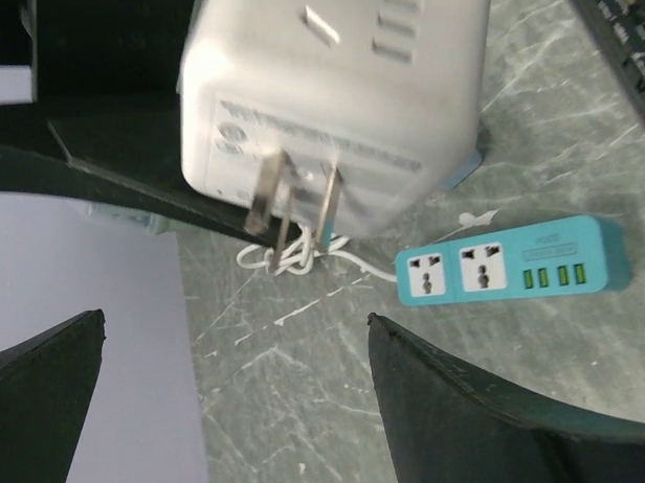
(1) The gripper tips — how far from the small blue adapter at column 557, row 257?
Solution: It measures 0.244 m.
